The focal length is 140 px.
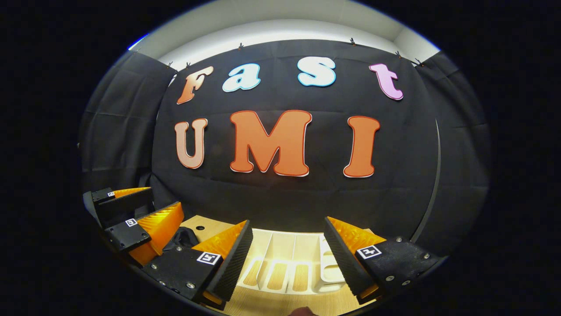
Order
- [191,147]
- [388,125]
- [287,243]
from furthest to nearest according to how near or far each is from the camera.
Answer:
[191,147]
[388,125]
[287,243]

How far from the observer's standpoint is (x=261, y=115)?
22.62 inches

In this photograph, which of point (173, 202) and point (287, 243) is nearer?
point (287, 243)

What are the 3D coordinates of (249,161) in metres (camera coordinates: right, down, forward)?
(-0.141, -0.002, 0.610)

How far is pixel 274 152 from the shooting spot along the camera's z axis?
1.916ft

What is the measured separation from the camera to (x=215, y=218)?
28.60 inches

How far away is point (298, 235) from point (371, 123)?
591 millimetres

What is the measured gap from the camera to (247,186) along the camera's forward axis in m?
0.643

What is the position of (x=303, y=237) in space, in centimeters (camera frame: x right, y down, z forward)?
(7.6, 28.4, 40.0)

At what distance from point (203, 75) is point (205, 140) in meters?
0.486

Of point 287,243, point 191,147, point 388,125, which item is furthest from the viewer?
point 191,147

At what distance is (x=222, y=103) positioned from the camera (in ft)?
1.963

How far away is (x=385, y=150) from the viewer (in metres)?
0.524

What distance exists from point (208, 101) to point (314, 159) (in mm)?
633

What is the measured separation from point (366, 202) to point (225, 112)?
851 millimetres

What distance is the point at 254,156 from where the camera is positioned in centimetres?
60.1

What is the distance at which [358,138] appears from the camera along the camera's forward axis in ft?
1.738

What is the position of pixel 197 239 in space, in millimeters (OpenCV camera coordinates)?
(-356, 373, 427)

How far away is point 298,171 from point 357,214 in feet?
1.359

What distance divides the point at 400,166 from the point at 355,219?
39.5cm

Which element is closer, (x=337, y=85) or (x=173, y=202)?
(x=337, y=85)

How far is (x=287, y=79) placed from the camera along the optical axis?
545 mm

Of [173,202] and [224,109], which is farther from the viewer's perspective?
[173,202]
